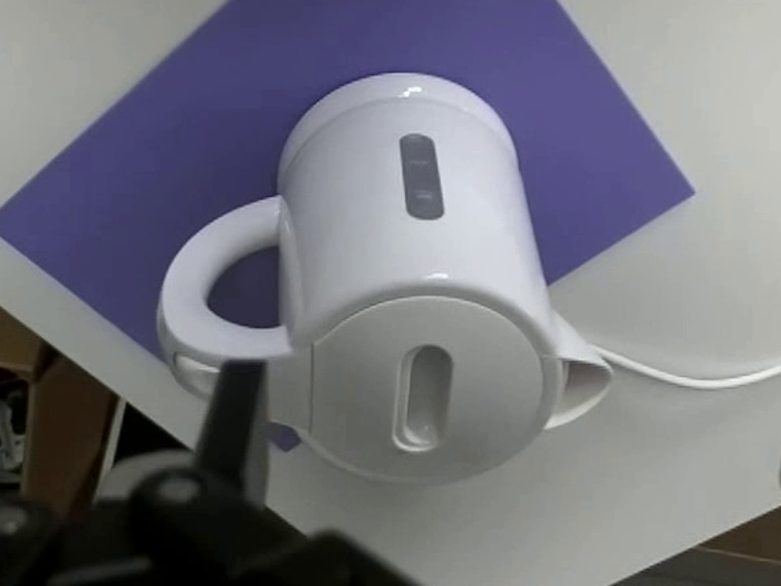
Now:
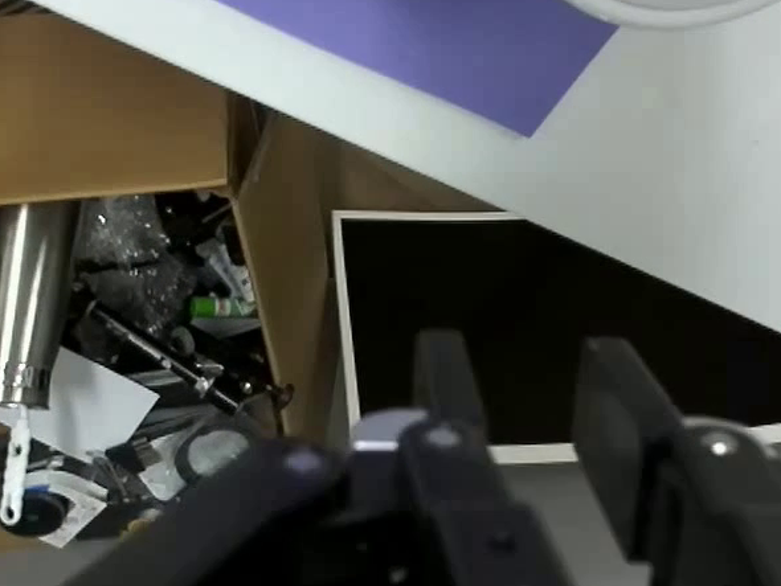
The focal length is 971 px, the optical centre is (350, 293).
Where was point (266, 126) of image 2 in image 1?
hidden
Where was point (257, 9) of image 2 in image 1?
[101, 306]
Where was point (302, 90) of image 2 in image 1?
[118, 369]
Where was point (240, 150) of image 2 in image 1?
hidden
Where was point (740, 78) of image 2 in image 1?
hidden
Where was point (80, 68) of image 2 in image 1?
out of view
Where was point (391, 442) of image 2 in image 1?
on the gripper
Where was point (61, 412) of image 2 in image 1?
out of view
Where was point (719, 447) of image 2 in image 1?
on the gripper
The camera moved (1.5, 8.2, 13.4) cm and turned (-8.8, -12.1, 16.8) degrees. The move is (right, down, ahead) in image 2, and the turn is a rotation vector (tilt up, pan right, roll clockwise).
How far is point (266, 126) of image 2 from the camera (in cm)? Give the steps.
Match in image 1: hidden, so can't triangulate
Depth by eye: about 99.9 cm
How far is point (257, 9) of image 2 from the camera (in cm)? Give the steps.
Match in image 1: (101, 306)
Lens distortion: small
Without the rotation = (101, 306) rotated by (8.8, 12.1, -16.8) degrees = (301, 200)
Parallax in y = 200 - 9 = 191 px
Pixels from centre = 200 - 293 = -93 px
Depth = (focal length * move down - pixels from centre * move ahead) / parallax = (971 * 8.2 - (-93) * 13.4) / 191 = (7962.2 - (-1246.2)) / 191 = 9208.4 / 191 = 48.2 cm
